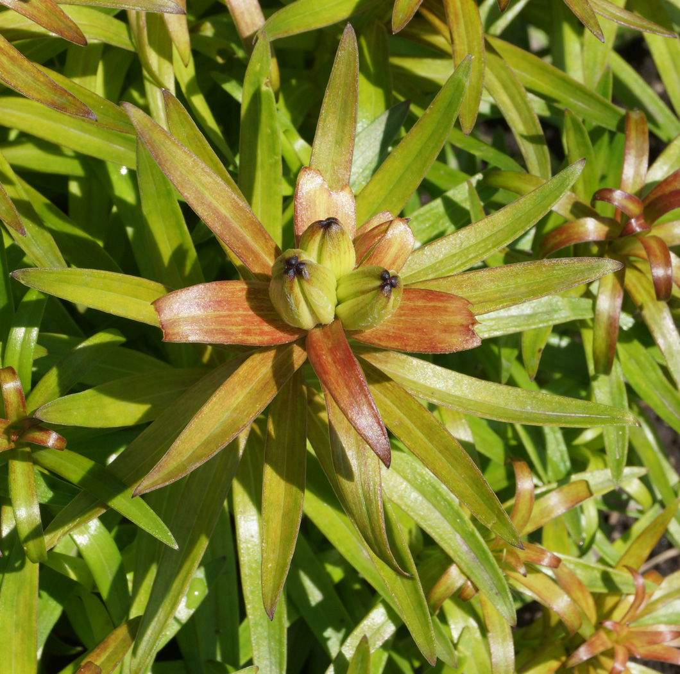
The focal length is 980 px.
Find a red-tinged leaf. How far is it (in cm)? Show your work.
Location: (282, 486)
Edges: (270, 619), (296, 370)
Span in the image = sqrt((296 - 270)^2 + (619 - 370)^2) = 250 px
Actual span ≈ 8.0 cm
Depth = focal length * actual span / span in the image = 980 * 8.0 / 250 = 31.4 cm
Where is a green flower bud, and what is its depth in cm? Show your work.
Location: (302, 290)
Edges: (283, 253), (319, 322)
Span in the image = sqrt((319 - 283)^2 + (322 - 253)^2) = 78 px
Actual span ≈ 2.2 cm
Depth = focal length * actual span / span in the image = 980 * 2.2 / 78 = 27.6 cm
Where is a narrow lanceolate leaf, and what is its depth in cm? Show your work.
Location: (492, 395)
Edges: (360, 354), (635, 423)
Span in the image = sqrt((635 - 360)^2 + (423 - 354)^2) = 284 px
Actual span ≈ 9.2 cm
Depth = focal length * actual span / span in the image = 980 * 9.2 / 284 = 31.7 cm
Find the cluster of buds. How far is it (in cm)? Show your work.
Location: (331, 283)
Edges: (273, 265), (398, 303)
Span in the image = sqrt((398 - 273)^2 + (303 - 265)^2) = 131 px
Actual span ≈ 3.7 cm
Depth = focal length * actual span / span in the image = 980 * 3.7 / 131 = 27.7 cm
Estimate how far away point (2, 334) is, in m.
0.348
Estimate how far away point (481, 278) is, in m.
0.308
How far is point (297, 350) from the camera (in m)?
0.304
